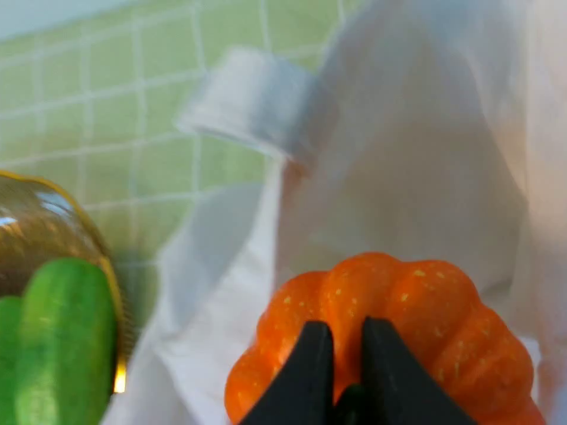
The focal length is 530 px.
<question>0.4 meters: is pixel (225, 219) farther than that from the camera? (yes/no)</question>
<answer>no</answer>
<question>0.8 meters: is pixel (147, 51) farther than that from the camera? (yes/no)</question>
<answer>no</answer>
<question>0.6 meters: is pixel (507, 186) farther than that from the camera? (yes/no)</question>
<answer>no</answer>
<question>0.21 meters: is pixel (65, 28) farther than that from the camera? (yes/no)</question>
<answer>yes</answer>
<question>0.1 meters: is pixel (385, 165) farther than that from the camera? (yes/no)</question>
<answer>yes</answer>
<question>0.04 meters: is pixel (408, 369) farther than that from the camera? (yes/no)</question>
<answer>yes</answer>
